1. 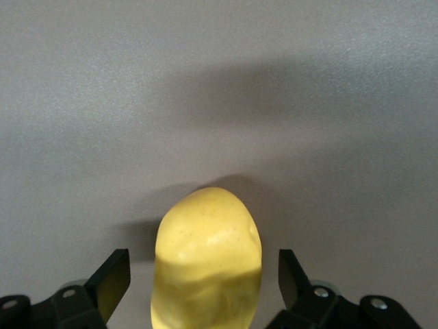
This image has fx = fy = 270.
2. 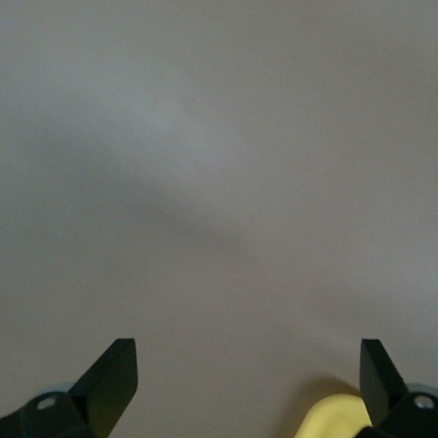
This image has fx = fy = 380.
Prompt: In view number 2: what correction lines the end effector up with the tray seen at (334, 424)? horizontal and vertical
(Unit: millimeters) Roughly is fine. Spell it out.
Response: Sixty-eight millimetres to the right, one hundred forty-seven millimetres down

